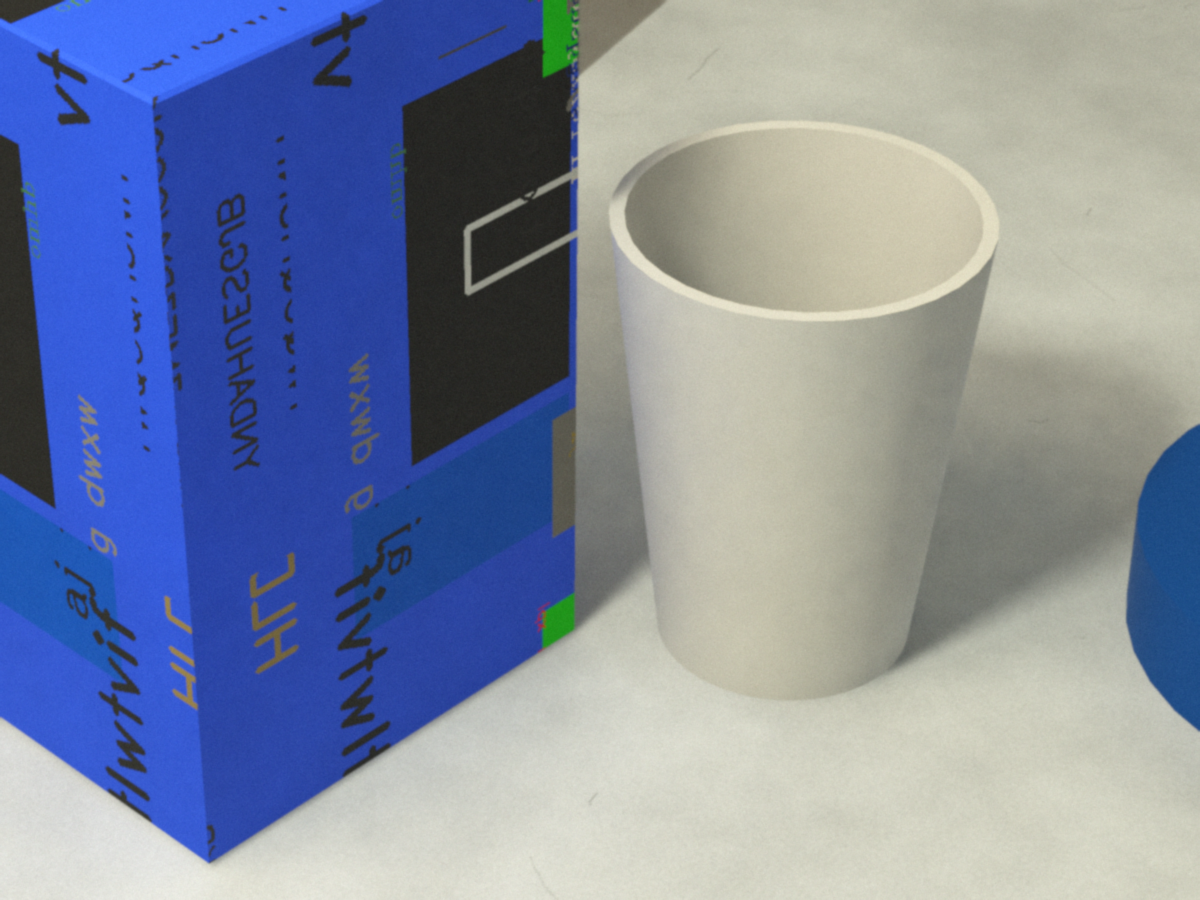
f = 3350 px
Next, the distance between the spot at pixel (181,0) and the cup at (790,403). Tell me briefly.
Around 5.5 inches, point to point.

Does the cup at (790,403) lie beyond 50 inches of the camera? Write 1 for yes and 0 for no.
0

At what distance from the camera does the spot at pixel (909,435) appear? Tell me briefly.
Approximately 25.3 inches.

